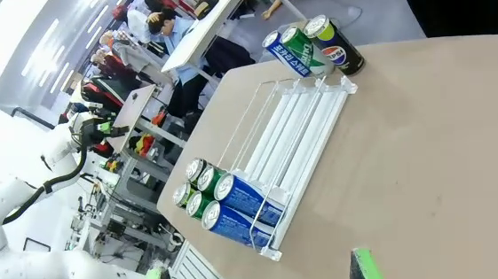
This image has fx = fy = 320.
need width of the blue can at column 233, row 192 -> 2.0 in, roughly.
